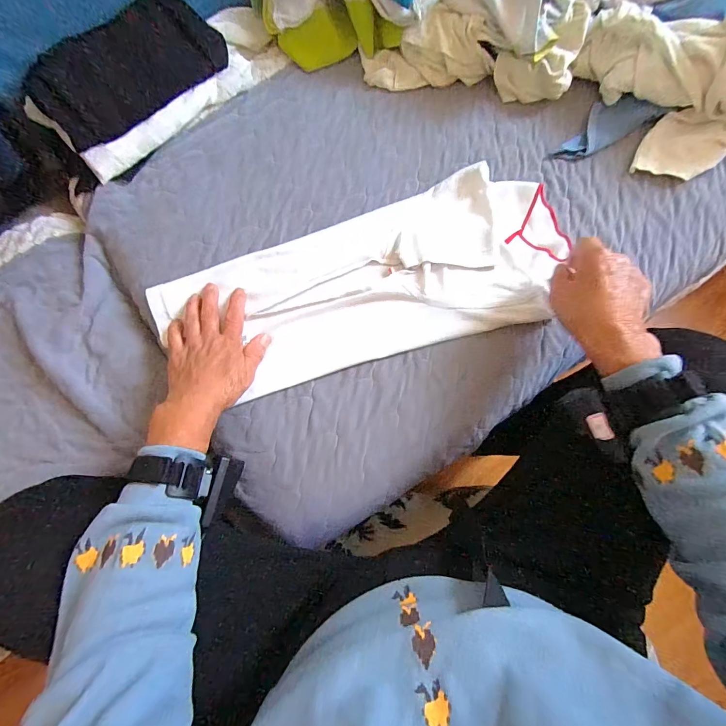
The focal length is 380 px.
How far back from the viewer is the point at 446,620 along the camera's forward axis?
264 mm

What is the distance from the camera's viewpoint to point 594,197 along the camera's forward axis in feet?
1.60

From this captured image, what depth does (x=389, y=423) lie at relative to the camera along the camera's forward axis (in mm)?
434

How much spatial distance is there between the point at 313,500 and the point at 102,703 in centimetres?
22.5

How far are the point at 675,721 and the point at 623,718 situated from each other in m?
0.02

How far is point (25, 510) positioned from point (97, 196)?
1.272ft

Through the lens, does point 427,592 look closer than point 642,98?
Yes

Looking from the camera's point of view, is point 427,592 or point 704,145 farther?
point 704,145

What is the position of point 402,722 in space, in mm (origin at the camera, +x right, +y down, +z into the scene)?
(23, 203, 212)

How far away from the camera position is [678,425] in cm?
29.8

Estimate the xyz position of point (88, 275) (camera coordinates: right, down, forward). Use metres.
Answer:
(-0.359, -0.114, 0.493)

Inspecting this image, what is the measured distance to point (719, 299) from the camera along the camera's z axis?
2.734 feet

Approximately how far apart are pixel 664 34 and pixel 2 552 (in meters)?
0.89

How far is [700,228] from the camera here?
48.2cm

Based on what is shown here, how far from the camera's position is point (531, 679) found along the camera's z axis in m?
0.22

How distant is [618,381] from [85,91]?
666mm

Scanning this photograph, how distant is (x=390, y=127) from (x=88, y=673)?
63.7cm

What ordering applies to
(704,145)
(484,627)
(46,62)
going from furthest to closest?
(704,145)
(46,62)
(484,627)

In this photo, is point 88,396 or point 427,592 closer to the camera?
point 427,592

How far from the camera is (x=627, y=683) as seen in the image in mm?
216

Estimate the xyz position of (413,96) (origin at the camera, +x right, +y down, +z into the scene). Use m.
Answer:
(0.071, -0.379, 0.537)

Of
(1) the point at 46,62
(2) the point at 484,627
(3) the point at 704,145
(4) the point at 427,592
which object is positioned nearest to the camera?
(2) the point at 484,627

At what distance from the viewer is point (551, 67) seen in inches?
19.17
